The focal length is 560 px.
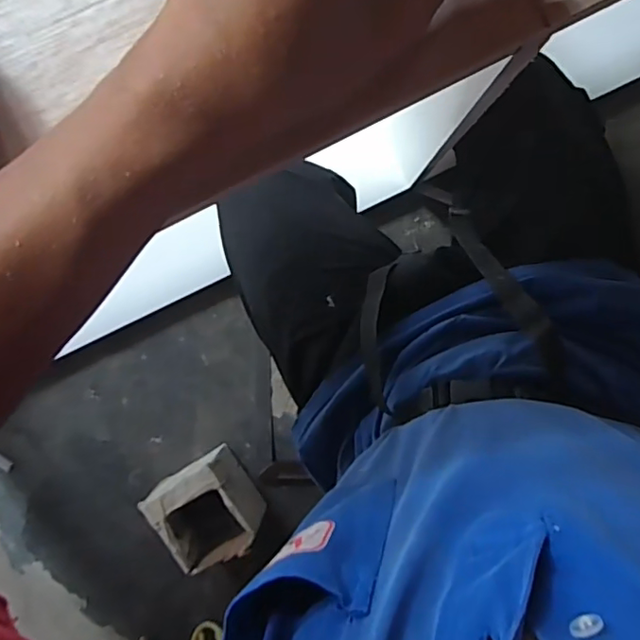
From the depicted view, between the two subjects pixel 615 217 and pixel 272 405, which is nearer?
pixel 615 217

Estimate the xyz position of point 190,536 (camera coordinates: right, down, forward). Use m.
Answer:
(-0.190, 0.318, 0.837)

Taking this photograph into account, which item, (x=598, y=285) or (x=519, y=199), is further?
(x=519, y=199)

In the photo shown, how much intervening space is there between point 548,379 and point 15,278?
1.235ft

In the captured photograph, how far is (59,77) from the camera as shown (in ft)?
0.708

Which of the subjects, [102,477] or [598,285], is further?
[102,477]

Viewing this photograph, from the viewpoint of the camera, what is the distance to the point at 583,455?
1.016 feet

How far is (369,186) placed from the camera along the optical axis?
0.767 meters

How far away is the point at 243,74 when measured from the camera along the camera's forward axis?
6.11 inches

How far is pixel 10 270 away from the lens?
174 mm

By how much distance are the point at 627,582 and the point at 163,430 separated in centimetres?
76.7

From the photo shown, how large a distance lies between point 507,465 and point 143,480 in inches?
28.03

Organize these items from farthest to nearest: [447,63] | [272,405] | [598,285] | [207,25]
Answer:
[272,405] → [598,285] → [447,63] → [207,25]

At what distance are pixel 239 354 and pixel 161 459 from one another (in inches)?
8.18

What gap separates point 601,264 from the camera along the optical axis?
501mm

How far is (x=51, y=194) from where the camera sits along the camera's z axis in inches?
6.74

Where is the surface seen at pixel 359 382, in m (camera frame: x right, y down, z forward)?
(0.038, 0.059, 0.526)

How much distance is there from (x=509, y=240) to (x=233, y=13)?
0.447 meters

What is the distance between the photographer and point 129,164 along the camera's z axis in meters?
0.166

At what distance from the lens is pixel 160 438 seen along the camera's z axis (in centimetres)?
88.5

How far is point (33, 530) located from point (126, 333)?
1.201ft

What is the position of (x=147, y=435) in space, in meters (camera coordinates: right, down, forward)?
(-0.270, 0.180, 0.886)

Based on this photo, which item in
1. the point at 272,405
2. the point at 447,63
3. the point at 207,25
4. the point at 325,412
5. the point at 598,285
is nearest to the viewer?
the point at 207,25
